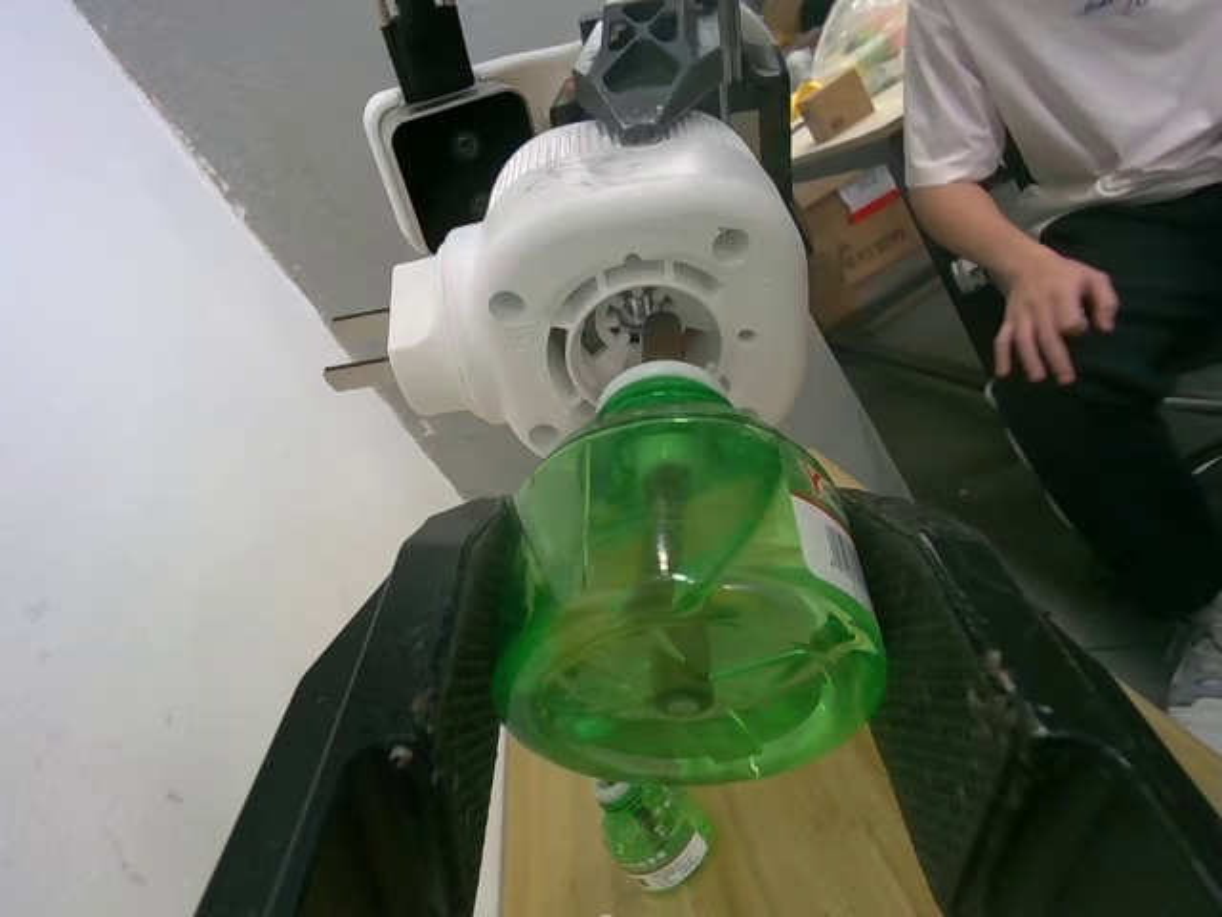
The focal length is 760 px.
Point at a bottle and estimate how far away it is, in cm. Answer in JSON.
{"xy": [694, 640], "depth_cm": 7.7}
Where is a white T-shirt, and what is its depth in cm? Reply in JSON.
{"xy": [1104, 86], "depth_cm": 84.5}
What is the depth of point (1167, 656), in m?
0.910
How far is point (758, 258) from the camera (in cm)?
11.5
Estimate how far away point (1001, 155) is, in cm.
91.4
